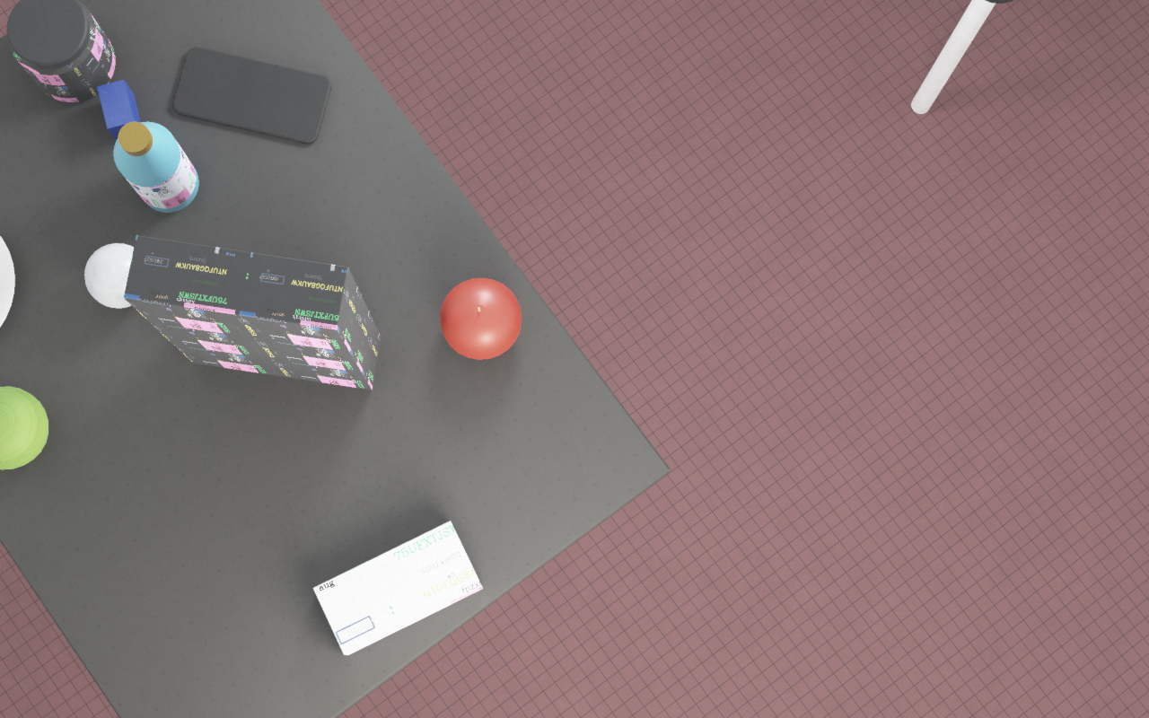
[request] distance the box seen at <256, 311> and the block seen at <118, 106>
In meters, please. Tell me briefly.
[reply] Around 0.41 metres, point to point.
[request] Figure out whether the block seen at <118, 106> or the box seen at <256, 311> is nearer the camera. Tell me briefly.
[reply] That would be the box.
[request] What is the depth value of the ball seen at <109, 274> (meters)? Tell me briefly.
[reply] 1.73 metres or so.
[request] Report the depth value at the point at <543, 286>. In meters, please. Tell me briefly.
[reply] 2.59 metres or so.
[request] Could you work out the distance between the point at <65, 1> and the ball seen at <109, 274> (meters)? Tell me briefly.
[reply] Roughly 0.27 metres.
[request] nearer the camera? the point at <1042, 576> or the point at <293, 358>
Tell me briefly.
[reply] The point at <293, 358> is the nearer one.
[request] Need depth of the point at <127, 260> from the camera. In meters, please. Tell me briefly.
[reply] 1.73 metres from the camera.
